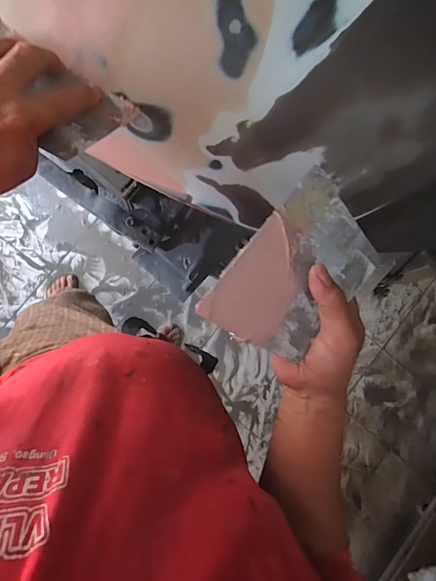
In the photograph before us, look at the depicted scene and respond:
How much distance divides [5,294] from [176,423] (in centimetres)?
128.5

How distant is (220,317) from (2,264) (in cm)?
133.0

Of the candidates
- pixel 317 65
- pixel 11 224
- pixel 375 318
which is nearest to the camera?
pixel 317 65

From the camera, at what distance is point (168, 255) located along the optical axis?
881mm

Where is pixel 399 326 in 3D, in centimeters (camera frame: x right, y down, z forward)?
(87.2, 17.4, 180.3)

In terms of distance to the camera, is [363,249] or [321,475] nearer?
[363,249]

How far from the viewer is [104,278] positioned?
55.89 inches

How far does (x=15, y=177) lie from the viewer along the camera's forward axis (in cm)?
29.8

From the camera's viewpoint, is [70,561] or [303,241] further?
[303,241]

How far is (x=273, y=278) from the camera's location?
0.979 ft

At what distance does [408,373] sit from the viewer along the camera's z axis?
5.798ft

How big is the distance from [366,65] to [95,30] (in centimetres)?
24.3

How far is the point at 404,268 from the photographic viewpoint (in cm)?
81.3

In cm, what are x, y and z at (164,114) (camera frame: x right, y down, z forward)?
(-5.1, -16.8, 35.8)

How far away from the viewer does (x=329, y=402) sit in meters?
0.332

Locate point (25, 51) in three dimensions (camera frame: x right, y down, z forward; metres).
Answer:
(-0.147, -0.183, 0.286)

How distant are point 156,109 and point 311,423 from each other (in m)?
0.328

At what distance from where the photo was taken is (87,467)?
0.226 meters

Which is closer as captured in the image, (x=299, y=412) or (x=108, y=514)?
(x=108, y=514)

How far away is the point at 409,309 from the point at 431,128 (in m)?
1.665

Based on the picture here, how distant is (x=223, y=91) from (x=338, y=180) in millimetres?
140

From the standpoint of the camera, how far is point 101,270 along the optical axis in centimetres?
142.2

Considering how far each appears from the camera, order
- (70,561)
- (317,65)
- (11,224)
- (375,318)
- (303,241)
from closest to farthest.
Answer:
(70,561), (303,241), (317,65), (11,224), (375,318)
